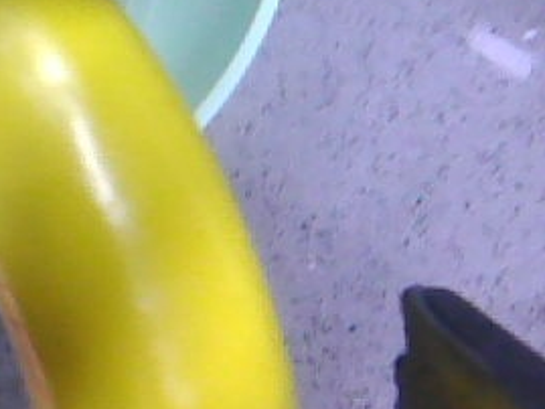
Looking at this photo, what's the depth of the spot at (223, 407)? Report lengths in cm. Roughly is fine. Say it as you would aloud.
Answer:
twelve centimetres
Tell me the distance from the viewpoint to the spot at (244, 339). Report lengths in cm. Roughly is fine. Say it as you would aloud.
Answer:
thirteen centimetres
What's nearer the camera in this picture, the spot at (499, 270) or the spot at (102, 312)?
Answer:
the spot at (102, 312)
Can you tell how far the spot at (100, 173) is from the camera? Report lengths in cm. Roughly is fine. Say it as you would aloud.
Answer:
twelve centimetres
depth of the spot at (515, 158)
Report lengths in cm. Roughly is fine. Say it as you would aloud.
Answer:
thirty-two centimetres
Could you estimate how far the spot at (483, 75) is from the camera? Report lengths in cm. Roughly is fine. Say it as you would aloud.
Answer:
thirty-two centimetres
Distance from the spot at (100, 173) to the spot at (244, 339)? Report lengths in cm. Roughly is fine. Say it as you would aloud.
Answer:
three centimetres
